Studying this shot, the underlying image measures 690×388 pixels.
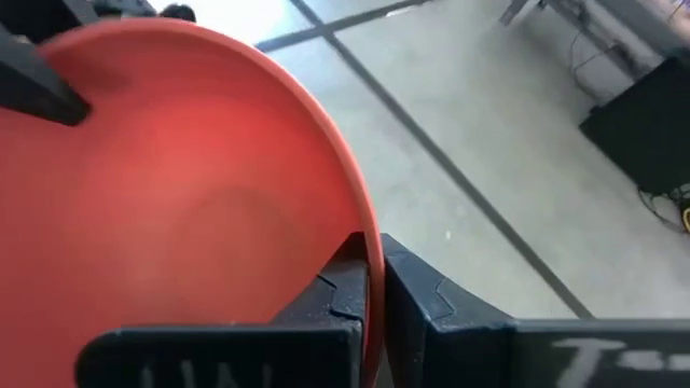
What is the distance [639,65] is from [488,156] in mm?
1317

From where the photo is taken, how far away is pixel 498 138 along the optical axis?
2.055 m

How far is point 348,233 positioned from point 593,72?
3.158 meters

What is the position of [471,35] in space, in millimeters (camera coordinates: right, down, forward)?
(909, -1137, 2482)

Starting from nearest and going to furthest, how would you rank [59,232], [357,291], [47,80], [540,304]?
1. [357,291]
2. [47,80]
3. [59,232]
4. [540,304]

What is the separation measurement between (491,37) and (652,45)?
0.940 m

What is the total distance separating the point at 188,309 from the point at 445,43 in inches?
100.66

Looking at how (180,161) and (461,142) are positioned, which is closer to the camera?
(180,161)

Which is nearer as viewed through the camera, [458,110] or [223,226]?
[223,226]

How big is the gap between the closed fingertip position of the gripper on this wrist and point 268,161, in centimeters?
5.5

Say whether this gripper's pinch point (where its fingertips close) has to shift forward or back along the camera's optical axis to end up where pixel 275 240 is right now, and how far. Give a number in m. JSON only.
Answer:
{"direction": "forward", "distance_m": 0.030}

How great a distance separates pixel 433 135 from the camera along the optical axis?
1898 millimetres

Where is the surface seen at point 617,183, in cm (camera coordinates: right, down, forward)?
(173.0, -7.1, 220.0)

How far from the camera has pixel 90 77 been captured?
0.118 meters

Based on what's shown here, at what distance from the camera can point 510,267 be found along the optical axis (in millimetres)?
1641

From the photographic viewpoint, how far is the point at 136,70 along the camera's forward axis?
0.119 meters

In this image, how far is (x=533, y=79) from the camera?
2.448m

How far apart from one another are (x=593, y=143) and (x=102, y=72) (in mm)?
2814

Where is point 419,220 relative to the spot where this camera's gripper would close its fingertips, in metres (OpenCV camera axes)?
(0.335, 0.097, 1.489)

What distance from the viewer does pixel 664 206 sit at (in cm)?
224.1

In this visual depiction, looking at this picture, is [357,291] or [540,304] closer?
[357,291]

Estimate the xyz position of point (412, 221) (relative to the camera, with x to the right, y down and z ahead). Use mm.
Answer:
(308, 119, 1581)

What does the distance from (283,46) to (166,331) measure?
6.682 ft

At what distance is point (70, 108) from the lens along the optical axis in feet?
0.384

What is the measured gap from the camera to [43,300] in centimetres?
13.0

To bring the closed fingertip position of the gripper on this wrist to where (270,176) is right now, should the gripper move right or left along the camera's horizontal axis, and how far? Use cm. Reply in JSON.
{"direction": "left", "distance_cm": 3.9}

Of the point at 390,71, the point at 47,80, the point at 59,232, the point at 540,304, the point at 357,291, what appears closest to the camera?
the point at 357,291
